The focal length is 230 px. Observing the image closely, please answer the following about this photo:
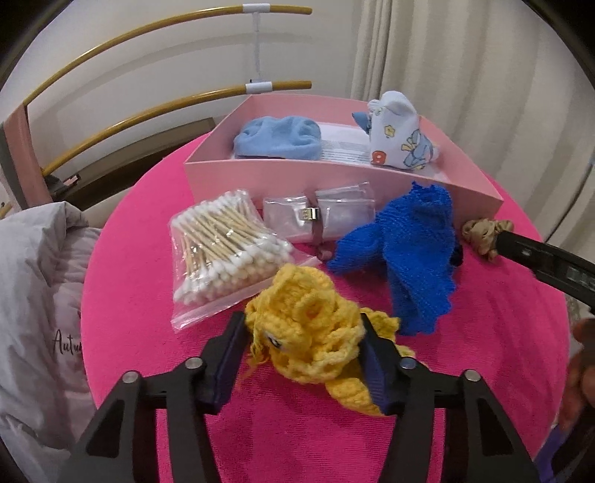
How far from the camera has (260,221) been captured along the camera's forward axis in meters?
0.18

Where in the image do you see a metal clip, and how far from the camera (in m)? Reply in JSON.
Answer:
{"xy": [309, 213], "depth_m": 0.186}

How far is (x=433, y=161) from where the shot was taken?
0.984 ft

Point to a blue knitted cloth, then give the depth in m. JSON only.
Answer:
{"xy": [409, 249], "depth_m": 0.134}

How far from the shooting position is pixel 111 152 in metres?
1.06

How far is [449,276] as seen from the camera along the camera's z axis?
0.13m

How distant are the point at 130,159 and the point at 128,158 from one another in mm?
38

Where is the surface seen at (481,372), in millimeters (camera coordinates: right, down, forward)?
(148, 91, 129)

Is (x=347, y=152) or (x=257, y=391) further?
(x=347, y=152)

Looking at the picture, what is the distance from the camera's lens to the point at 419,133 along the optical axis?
9.00 inches

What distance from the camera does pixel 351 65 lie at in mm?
1302

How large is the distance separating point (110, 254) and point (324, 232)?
0.709ft

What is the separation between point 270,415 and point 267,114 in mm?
421

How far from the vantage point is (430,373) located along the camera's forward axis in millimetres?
69

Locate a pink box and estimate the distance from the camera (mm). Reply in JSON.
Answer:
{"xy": [335, 178], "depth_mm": 188}

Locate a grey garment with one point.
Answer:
[34,316]

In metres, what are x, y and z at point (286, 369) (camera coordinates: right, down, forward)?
(-0.005, 0.052, 0.103)

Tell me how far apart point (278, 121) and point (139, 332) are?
0.29 meters

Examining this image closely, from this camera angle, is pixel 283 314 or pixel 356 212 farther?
pixel 356 212

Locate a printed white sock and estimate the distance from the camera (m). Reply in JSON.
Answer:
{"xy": [400, 143], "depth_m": 0.237}

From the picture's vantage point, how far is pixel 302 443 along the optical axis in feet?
0.36

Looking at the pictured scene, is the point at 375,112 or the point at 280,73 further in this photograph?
the point at 280,73
